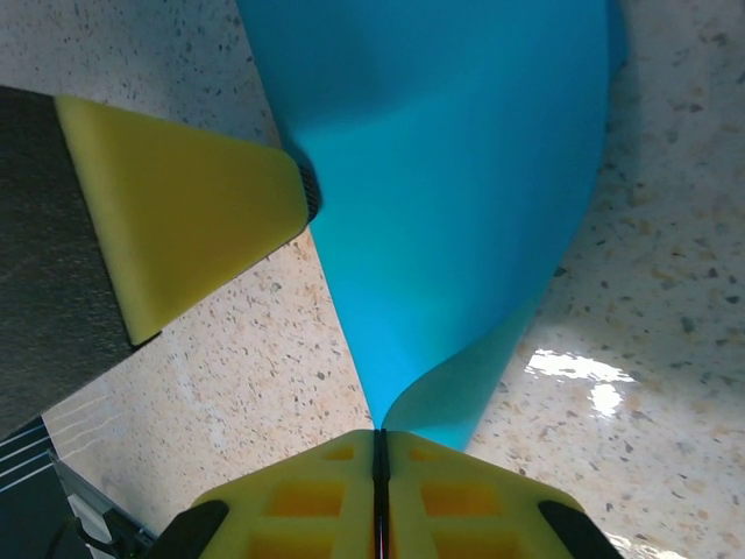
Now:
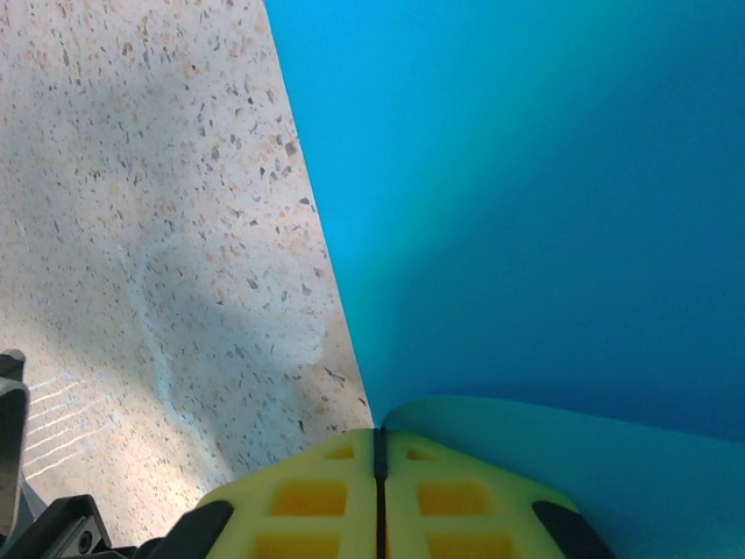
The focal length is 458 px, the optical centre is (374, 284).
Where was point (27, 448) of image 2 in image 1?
[58, 419]
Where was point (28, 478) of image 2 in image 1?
[61, 453]
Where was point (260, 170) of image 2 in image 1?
[219, 47]
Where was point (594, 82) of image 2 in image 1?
out of view
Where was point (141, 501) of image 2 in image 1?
[158, 414]
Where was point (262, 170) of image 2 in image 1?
[220, 46]
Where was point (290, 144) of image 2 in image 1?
[236, 18]
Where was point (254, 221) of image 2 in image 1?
[219, 91]
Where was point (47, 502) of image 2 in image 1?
[78, 471]
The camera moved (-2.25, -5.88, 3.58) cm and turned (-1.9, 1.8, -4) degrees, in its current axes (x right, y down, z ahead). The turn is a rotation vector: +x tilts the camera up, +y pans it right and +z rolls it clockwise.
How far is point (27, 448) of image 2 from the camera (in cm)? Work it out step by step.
Match in image 1: (58, 419)
Lens distortion: small
Without the rotation = (58, 419) rotated by (1.9, -1.8, 4) degrees = (31, 382)
Shift in y = 382 - 448 = -66 px
Pixels from centre = 382 - 284 = 98 px
Depth = (focal length * move down - pixels from centre * move ahead) / shift = (458 * (-5.88) - 98 * 3.58) / (-66) = (-2693.04 - 350.84) / (-66) = -3043.88 / (-66) = 46.1 cm
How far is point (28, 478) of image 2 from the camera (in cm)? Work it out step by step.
Match in image 1: (61, 453)
Lens distortion: small
Without the rotation = (61, 453) rotated by (1.9, -1.8, 4) degrees = (32, 417)
Shift in y = 417 - 478 = -61 px
Pixels from centre = 417 - 284 = 133 px
Depth = (focal length * move down - pixels from centre * move ahead) / shift = (458 * (-5.88) - 133 * 3.58) / (-61) = (-2693.04 - 476.14) / (-61) = -3169.18 / (-61) = 52.0 cm
